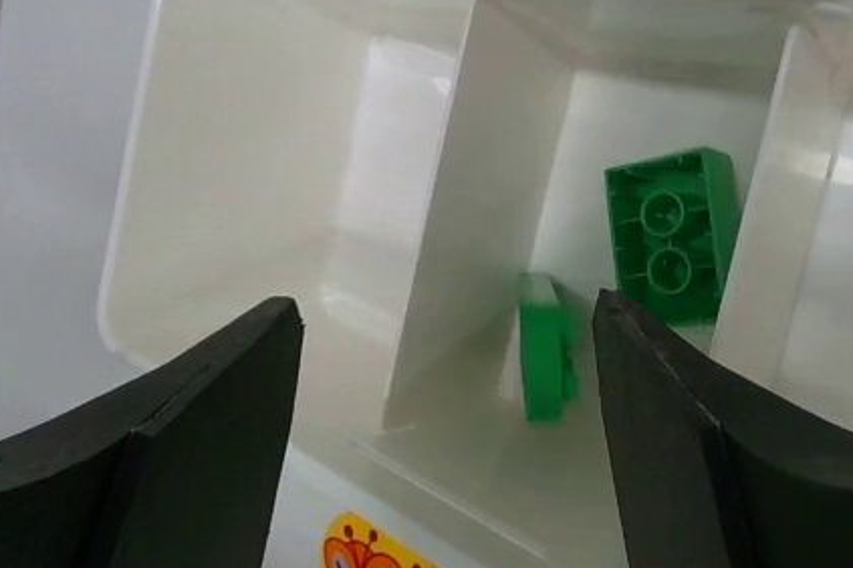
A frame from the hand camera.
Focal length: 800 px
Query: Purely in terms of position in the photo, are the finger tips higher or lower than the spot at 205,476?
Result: Higher.
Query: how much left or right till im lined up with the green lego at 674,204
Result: Right: 6.1 centimeters.
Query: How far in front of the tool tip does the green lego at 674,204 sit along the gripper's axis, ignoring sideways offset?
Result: 6.0 centimeters.
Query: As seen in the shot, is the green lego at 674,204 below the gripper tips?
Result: No.
